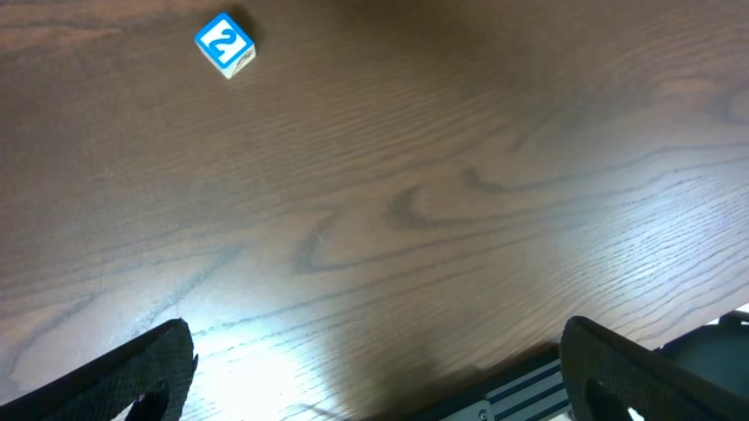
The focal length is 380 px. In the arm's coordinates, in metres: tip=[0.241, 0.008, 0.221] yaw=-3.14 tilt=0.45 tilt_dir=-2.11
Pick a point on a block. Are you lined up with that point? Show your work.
Block: at (225, 42)
Where the gripper would land: (305, 236)
Gap right in the picture ≈ -0.059 m
Gap up in the picture ≈ 0.143 m
Picture right, in the arm's axes = (cos(yaw), sin(yaw)) = (cos(-3.14), sin(-3.14)) = (-1.000, -0.002)
Picture up, in the arm's axes = (-sin(yaw), cos(yaw)) = (0.002, -1.000)
Move = gap right × picture right + gap up × picture up = -0.059 × (-1.000, -0.002) + 0.143 × (0.002, -1.000) = (0.059, -0.143) m
Goal = tip + move = (0.241, 0.008) + (0.059, -0.143) = (0.300, -0.135) m
Length of the move = √(0.059² + (-0.143)²) = 0.155 m
Lined up (within 0.02 m)? 0.155 ≥ 0.02, so no
